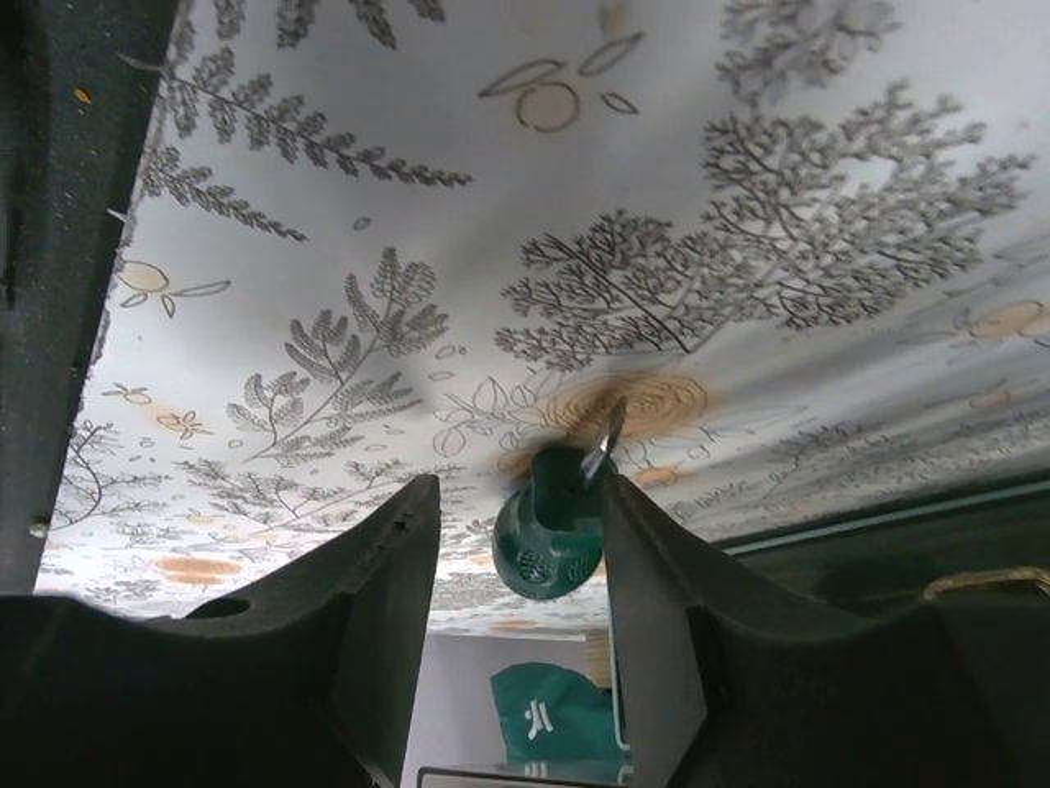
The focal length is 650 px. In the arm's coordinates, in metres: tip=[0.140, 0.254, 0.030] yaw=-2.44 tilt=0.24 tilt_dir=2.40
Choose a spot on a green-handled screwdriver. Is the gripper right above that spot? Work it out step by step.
Green-handled screwdriver: pixel (550, 534)
Going straight down, the gripper lands at: (517, 414)
Gap right in the picture ≈ 0.007 m
Gap up in the picture ≈ -0.026 m
Picture right, in the arm's axes = (cos(yaw), sin(yaw)) = (cos(-2.44), sin(-2.44)) = (-0.764, -0.645)
Picture up, in the arm's axes = (-sin(yaw), cos(yaw)) = (0.645, -0.764)
Move = gap right × picture right + gap up × picture up = 0.007 × (-0.764, -0.645) + (-0.026) × (0.645, -0.764) = (-0.022, 0.015) m
Target = tip + move = (0.140, 0.254) + (-0.022, 0.015) = (0.118, 0.269) m
Distance to move = √((-0.022)² + 0.015²) = 0.027 m
Lined up (within 0.02 m)? 0.027 ≥ 0.02, so no
